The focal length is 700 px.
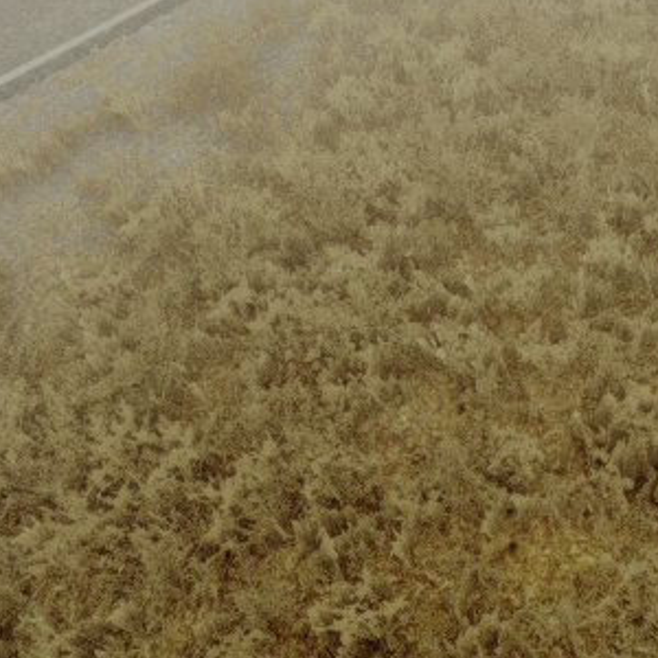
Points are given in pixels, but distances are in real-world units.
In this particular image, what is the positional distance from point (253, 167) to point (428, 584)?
4041 millimetres

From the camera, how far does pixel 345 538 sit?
172 inches

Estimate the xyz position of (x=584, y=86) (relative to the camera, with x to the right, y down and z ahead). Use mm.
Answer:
(2498, -2375, 6325)

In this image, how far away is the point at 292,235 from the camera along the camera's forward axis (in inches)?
234

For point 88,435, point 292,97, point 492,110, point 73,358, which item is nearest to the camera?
point 88,435

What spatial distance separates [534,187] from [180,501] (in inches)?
143

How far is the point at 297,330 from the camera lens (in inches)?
204

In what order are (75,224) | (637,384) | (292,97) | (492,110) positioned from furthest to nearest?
(292,97) → (75,224) → (492,110) → (637,384)

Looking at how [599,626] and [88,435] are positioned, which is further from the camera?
[88,435]

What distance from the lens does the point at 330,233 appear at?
5915 mm

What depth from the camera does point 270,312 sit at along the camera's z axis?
5085 mm

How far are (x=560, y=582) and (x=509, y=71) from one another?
4395 mm

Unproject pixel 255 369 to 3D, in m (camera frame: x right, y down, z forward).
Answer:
(-0.49, 0.25, 5.27)

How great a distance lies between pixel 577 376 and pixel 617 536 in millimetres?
1088

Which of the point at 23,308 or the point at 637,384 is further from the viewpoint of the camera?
the point at 23,308

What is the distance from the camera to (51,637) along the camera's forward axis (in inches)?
178

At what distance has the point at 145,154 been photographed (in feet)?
24.5

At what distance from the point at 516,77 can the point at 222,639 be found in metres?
5.03

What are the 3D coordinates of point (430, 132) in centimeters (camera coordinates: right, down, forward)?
(86, -166, 566)

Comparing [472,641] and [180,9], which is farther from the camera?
[180,9]

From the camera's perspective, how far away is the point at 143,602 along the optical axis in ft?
13.8

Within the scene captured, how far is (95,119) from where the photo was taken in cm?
792

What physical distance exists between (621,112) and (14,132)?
6667mm
